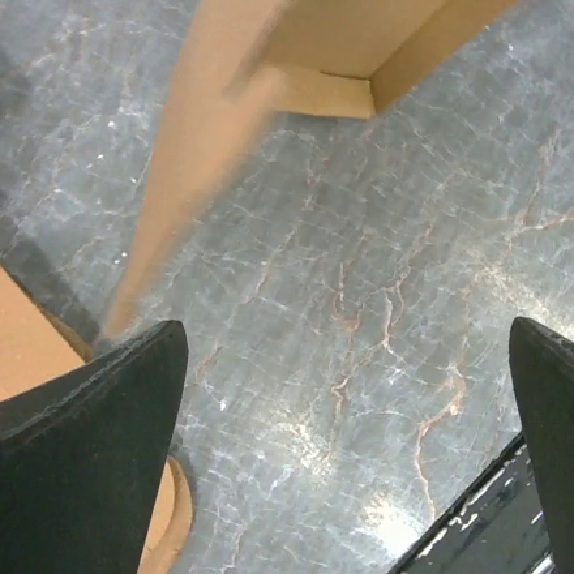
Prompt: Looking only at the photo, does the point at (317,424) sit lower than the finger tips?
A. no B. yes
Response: B

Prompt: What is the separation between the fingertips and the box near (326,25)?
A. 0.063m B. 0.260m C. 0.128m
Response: B

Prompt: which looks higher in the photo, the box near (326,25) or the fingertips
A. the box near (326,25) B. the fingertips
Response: A

